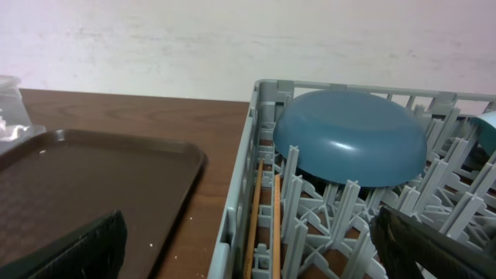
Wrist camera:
Please tell me how far I should go up or down in the end effector's frame to center on the chopstick @ column 250, row 246.
About 132 mm down.

Given the gripper's current pointing direction, how far ahead of the fingertips is the chopstick @ column 250, row 246?
Still 112 mm.

Relative to the gripper, how far over to the left or right is the chopstick @ column 250, row 246?
Maybe 4 mm to the right.

